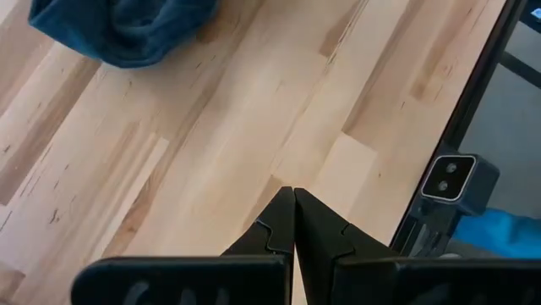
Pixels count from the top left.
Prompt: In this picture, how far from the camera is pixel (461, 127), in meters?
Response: 0.280 meters

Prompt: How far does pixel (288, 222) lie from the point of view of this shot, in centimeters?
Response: 7.6 centimeters

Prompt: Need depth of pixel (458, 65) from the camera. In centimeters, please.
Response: 28.5 centimeters

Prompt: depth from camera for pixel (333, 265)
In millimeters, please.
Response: 60 millimeters

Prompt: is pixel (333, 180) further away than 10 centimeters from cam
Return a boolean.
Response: true

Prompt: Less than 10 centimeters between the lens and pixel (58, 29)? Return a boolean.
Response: false

